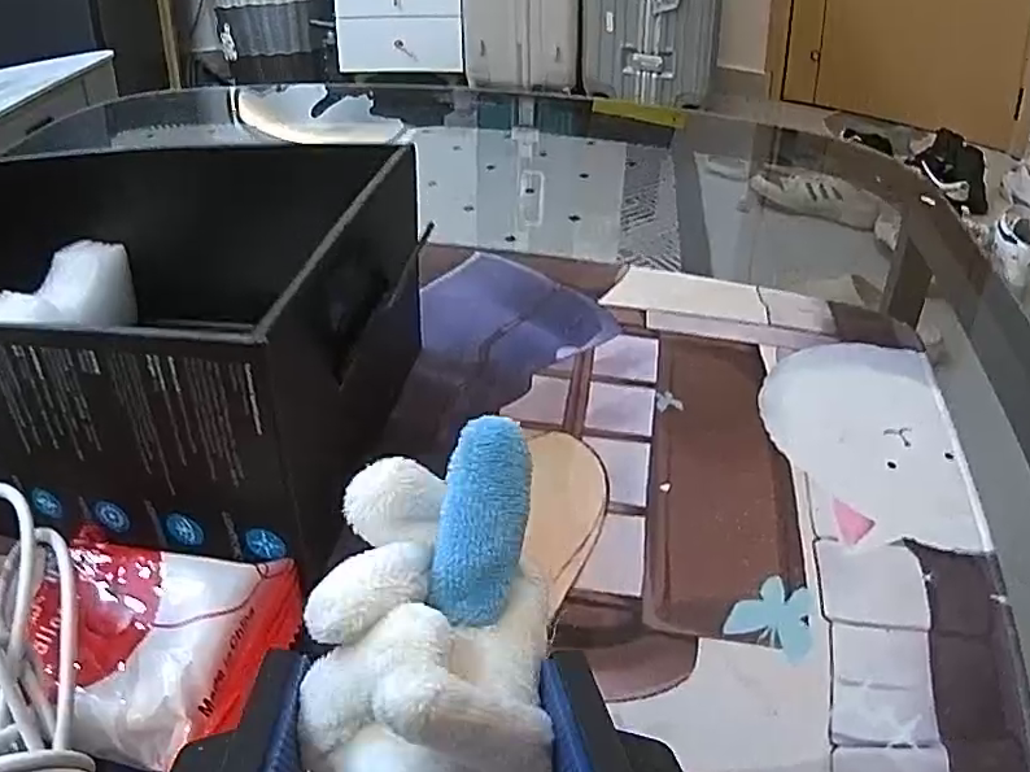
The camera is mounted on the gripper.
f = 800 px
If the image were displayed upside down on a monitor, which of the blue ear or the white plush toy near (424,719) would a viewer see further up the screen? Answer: the white plush toy
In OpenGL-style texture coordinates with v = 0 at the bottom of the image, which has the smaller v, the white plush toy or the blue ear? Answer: the white plush toy
